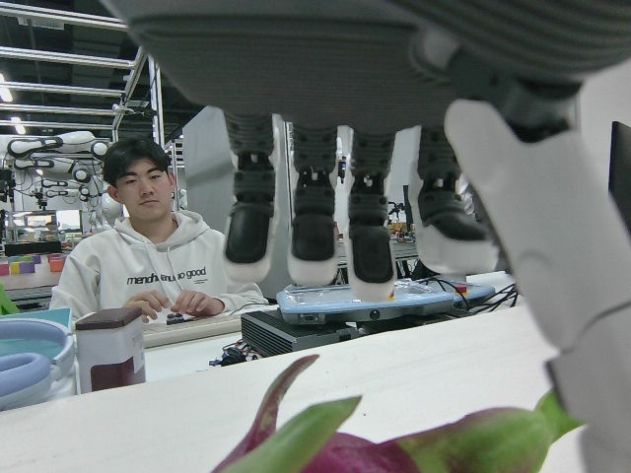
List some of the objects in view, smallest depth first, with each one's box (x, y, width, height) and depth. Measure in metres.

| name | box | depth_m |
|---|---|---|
| dragon fruit | [213, 355, 368, 118] | 0.166 |
| light blue plastic tray | [277, 280, 177, 45] | 0.768 |
| white keyboard | [143, 304, 134, 44] | 0.935 |

